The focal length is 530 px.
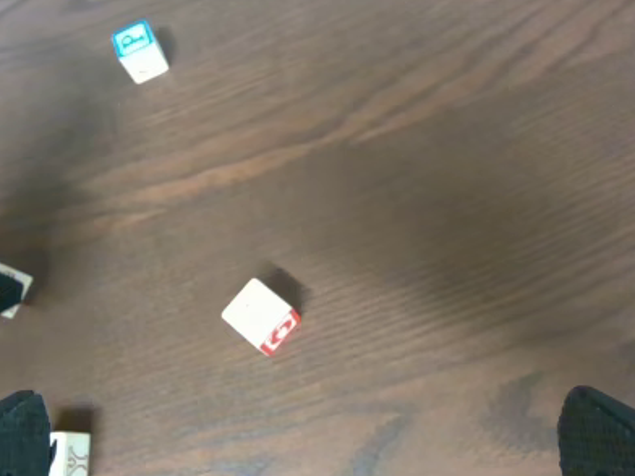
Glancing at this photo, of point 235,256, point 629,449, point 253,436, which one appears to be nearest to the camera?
point 629,449

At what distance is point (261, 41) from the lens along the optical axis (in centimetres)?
41.9

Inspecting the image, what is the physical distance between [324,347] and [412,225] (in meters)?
0.095

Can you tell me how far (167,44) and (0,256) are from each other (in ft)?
0.702

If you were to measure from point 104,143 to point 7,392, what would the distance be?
0.630 ft

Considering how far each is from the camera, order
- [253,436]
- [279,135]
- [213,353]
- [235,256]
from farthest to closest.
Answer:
[279,135]
[235,256]
[213,353]
[253,436]

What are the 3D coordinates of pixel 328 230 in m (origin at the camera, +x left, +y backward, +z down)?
(-0.007, -0.345, -0.005)

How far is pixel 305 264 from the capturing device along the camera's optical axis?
1.110 feet

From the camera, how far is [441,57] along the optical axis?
38.4cm

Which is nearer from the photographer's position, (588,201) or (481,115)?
(588,201)

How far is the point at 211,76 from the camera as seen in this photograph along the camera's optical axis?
0.412 metres

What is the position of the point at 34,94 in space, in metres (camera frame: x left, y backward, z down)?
(0.240, -0.435, -0.122)

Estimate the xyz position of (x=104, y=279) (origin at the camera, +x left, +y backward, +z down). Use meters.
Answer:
(0.147, -0.356, 0.029)

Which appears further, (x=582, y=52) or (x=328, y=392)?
(x=582, y=52)

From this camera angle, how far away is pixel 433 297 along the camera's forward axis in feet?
1.044

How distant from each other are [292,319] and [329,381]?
4.2 cm

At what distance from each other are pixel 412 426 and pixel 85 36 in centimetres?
41.5

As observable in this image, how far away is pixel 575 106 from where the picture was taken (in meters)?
0.353

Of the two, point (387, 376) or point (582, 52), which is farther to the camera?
point (582, 52)

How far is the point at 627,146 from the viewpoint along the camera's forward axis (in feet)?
1.103

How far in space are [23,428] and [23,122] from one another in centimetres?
40.9

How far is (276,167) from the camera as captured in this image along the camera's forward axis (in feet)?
1.212

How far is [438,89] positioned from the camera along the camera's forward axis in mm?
374
